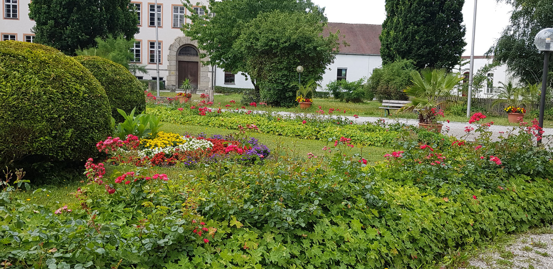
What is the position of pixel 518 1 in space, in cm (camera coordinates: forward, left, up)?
(2555, -1445, 792)

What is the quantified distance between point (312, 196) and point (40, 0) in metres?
26.8

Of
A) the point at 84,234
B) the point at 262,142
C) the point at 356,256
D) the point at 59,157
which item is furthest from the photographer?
the point at 262,142

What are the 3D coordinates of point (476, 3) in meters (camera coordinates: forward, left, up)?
(18.80, -8.77, 5.76)

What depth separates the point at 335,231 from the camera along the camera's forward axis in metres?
3.38

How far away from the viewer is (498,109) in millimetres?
21591

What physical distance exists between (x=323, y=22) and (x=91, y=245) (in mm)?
20569

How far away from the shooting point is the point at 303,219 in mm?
3329

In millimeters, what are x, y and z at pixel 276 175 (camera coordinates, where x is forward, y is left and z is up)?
(3675, 0, -343)

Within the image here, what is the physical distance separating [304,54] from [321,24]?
1881mm

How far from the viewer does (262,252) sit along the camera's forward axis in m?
2.99

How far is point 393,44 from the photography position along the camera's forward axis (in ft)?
84.0

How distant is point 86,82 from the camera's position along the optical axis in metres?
5.53

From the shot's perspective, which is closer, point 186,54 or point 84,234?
point 84,234

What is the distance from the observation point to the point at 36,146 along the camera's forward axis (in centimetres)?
487

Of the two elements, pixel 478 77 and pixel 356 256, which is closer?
pixel 356 256

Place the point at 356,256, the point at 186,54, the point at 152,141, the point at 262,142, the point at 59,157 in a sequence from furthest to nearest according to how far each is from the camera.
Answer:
the point at 186,54 → the point at 262,142 → the point at 152,141 → the point at 59,157 → the point at 356,256

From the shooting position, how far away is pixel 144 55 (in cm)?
3470

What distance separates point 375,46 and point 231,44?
19.9 meters

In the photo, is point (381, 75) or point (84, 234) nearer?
point (84, 234)

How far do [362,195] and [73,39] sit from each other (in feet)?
83.2

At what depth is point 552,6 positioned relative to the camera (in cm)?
2384

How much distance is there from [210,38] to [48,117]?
1872 centimetres
